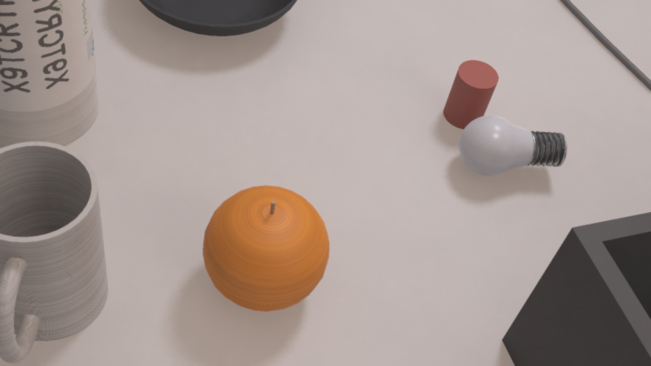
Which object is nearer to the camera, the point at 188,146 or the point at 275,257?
the point at 275,257

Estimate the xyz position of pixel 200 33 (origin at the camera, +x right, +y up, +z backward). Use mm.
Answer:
(-95, 115, -634)

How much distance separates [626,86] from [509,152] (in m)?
0.18

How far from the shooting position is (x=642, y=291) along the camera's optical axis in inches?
19.77

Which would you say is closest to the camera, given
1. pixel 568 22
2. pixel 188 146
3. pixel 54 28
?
pixel 54 28

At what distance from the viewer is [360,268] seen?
1.779 feet

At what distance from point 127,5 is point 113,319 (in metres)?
0.29

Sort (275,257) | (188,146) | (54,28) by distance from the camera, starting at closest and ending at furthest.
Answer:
(275,257)
(54,28)
(188,146)

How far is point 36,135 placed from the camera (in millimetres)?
552

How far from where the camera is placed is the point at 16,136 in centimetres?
55.0

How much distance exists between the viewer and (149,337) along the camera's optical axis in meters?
0.49

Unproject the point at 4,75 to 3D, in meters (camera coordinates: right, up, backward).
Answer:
(-0.197, 0.066, -0.509)

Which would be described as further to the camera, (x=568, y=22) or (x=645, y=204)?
(x=568, y=22)

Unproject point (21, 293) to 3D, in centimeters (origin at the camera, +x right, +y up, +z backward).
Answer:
(-16.1, -5.9, -43.9)

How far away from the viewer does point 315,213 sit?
0.49 m

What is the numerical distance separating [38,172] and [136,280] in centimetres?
9.5

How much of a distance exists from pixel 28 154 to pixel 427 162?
288 mm

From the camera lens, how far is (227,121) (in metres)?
0.61

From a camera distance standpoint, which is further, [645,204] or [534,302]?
[645,204]

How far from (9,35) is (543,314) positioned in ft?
1.15

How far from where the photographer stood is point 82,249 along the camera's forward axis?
43.2 centimetres

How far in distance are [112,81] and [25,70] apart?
0.11 meters

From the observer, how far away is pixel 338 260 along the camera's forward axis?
1.784 feet
